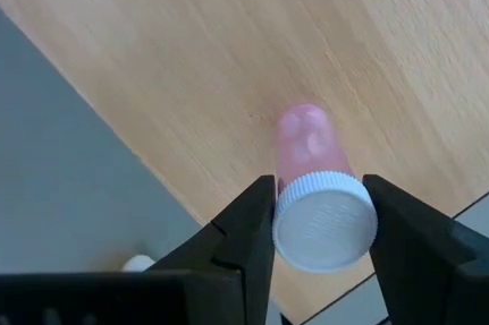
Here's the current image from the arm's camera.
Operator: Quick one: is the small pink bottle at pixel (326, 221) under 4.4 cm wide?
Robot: Yes.
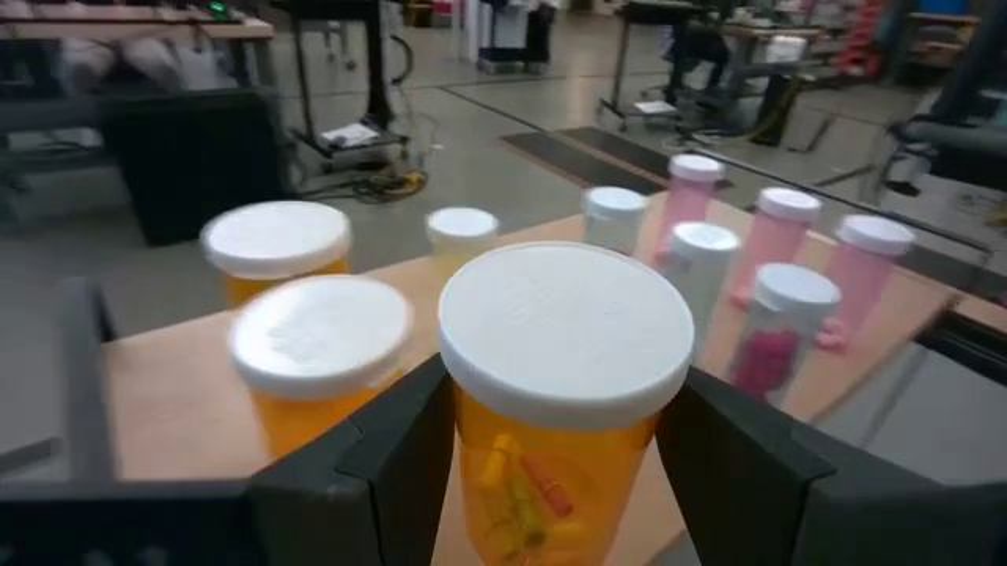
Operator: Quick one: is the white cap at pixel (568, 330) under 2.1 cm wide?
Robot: No.
